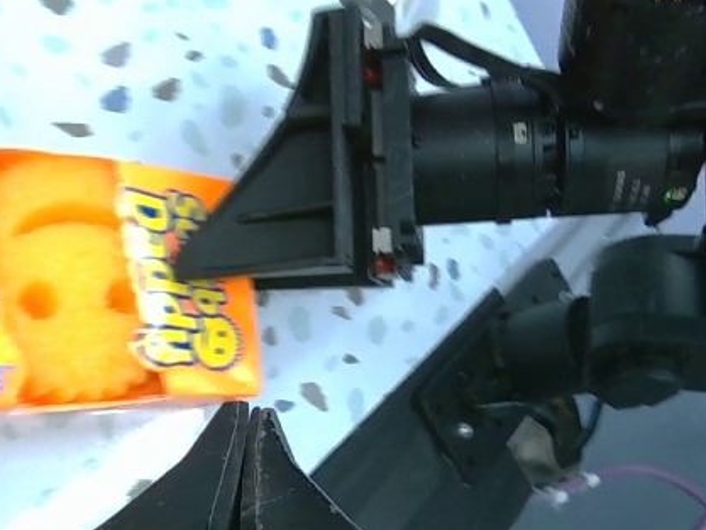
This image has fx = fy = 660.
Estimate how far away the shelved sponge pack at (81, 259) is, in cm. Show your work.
Real size ≈ 10.1 cm
Edge pixels: (78, 158), (87, 407)
Apparent size = √((87 - 78)² + (407 - 158)²) = 249 px
Depth = focal length · real size / apparent size = 660 · 10.1 / 249 = 26.8 cm
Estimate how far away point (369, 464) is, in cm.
37.5
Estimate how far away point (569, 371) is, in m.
0.40
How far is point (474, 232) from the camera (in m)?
0.48
